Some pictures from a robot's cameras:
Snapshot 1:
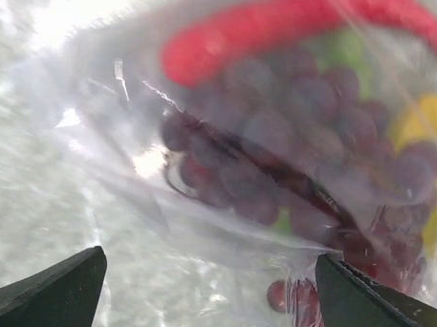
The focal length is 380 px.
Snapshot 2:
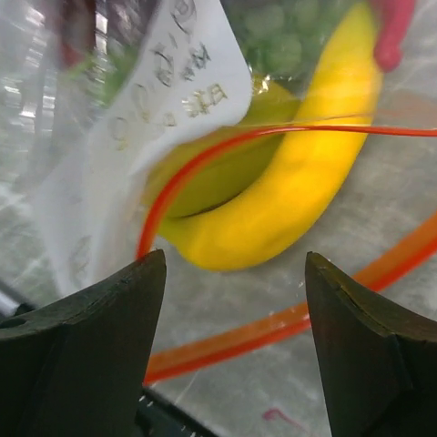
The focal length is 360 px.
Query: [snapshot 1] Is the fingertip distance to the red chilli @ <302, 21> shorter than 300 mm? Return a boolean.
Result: true
